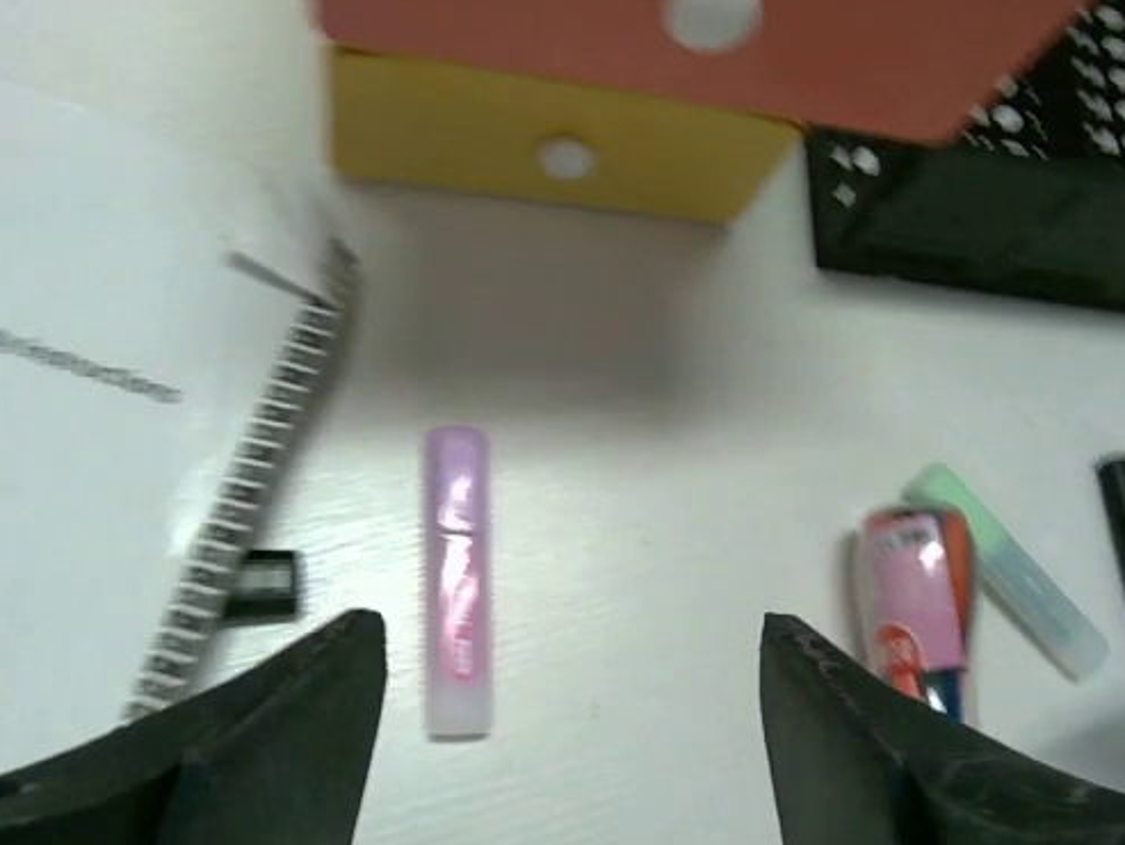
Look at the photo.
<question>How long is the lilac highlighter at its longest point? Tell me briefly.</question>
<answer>I make the lilac highlighter about 11.8 centimetres.</answer>
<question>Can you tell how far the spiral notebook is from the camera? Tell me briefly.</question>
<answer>Depth: 29.7 centimetres.</answer>
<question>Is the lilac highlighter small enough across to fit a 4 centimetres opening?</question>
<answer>Yes.</answer>
